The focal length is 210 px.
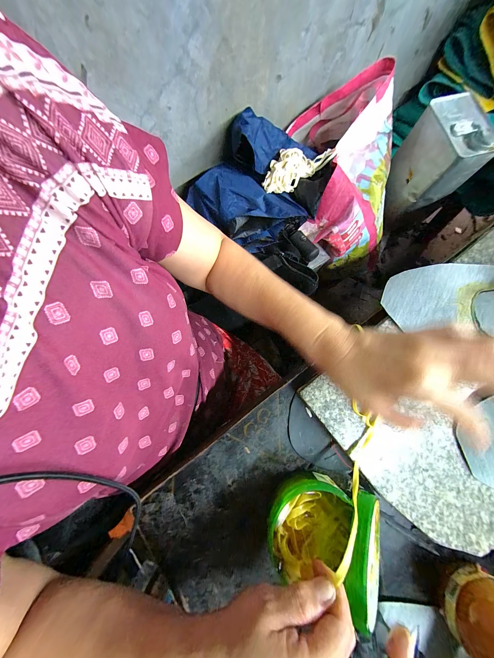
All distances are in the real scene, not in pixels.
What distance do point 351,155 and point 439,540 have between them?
0.648 meters

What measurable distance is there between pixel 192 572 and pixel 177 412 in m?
0.177

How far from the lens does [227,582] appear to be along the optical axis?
0.787 ft

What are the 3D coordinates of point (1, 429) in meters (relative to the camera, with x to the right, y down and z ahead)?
(-0.154, 0.063, 0.131)

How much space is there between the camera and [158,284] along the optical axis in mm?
198

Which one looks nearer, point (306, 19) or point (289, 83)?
point (306, 19)

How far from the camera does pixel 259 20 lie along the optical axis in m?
0.320

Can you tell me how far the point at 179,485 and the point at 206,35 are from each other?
619 mm

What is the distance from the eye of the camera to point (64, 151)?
124 mm

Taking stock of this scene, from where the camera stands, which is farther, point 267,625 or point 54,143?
point 267,625

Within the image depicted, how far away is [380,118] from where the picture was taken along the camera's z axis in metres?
0.440

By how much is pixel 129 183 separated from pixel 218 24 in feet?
1.147

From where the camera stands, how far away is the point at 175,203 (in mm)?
204

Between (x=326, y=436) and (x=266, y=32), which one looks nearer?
(x=326, y=436)

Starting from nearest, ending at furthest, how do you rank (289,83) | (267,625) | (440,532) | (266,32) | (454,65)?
1. (267,625)
2. (440,532)
3. (266,32)
4. (289,83)
5. (454,65)

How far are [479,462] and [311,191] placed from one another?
481 millimetres

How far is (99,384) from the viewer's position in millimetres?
182

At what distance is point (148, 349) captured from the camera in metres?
0.208

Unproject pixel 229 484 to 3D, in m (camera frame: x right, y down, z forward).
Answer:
(-0.022, 0.195, 0.263)

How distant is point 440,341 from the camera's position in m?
0.168

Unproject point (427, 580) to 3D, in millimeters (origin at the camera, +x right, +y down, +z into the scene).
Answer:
(212, 296, 245)

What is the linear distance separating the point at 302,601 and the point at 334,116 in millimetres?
774

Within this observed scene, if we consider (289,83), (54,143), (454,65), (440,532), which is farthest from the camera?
(454,65)
